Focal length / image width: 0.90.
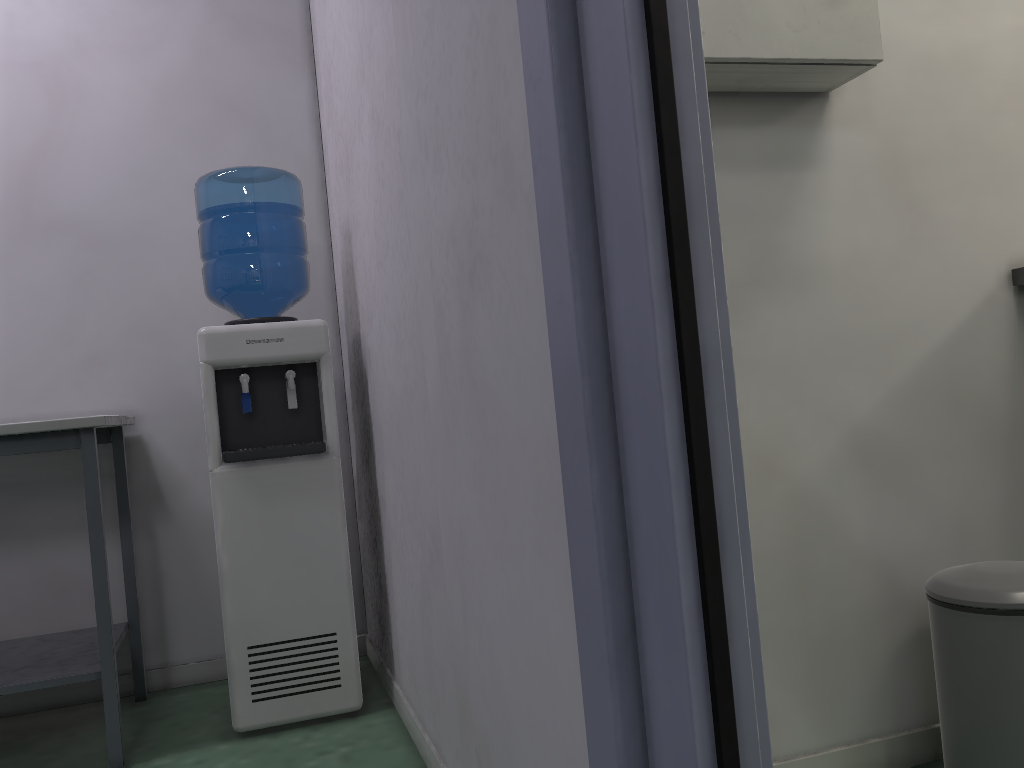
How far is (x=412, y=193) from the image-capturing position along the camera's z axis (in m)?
1.56

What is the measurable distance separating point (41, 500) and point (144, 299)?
0.63 meters

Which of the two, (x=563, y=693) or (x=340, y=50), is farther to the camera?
(x=340, y=50)

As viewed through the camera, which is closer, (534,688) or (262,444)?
(534,688)

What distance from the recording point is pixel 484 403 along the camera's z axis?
122.4 cm

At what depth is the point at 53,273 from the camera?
102.35 inches

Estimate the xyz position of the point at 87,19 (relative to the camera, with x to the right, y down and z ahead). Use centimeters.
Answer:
(-122.1, -104.9, 265.0)

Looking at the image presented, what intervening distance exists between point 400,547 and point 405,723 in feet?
1.45

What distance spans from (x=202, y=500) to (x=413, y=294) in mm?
1376

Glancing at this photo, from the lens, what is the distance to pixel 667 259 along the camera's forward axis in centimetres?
75.6

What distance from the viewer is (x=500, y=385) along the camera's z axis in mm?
1142

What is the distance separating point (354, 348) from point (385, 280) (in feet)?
2.07

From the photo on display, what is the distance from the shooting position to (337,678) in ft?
7.35

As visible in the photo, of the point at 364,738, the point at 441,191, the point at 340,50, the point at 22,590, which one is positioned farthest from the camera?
the point at 22,590

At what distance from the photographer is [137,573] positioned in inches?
103.62

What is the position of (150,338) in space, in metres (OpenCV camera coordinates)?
(-1.046, -0.132, 2.665)

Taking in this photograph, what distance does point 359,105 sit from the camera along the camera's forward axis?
2044 mm

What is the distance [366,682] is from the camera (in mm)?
2529

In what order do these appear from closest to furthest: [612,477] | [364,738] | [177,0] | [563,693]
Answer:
[612,477] < [563,693] < [364,738] < [177,0]

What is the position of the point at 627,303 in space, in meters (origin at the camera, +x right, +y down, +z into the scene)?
(0.100, -0.070, 0.796)

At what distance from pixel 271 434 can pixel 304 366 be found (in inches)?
7.50

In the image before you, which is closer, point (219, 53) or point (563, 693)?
point (563, 693)

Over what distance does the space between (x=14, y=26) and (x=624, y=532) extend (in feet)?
8.44
